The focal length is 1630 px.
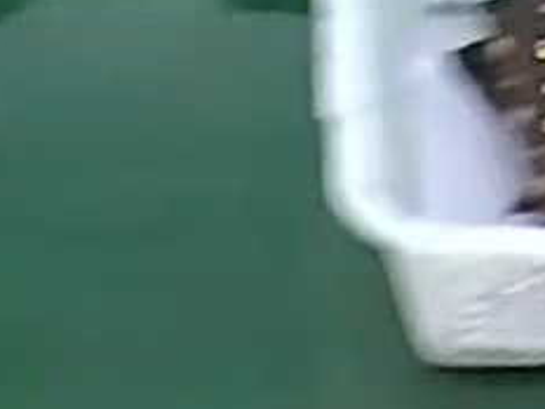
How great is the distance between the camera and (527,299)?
0.663m

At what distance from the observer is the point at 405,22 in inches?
33.38

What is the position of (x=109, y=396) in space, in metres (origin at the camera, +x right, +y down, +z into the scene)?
(-0.080, 0.096, 0.829)

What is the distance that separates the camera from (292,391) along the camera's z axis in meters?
0.833

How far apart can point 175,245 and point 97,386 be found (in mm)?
80

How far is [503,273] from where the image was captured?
0.648 m

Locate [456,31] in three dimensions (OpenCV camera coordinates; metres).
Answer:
(0.096, -0.090, 0.846)

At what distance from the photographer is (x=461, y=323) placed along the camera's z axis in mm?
674

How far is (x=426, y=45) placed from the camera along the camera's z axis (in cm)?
84.7

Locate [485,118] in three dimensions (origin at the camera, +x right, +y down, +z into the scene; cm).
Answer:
(11.0, -4.5, 84.2)

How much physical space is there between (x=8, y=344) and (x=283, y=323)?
135mm

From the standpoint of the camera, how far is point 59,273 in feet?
2.719

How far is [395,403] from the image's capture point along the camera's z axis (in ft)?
2.734

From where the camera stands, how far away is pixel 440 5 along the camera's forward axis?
2.777 ft
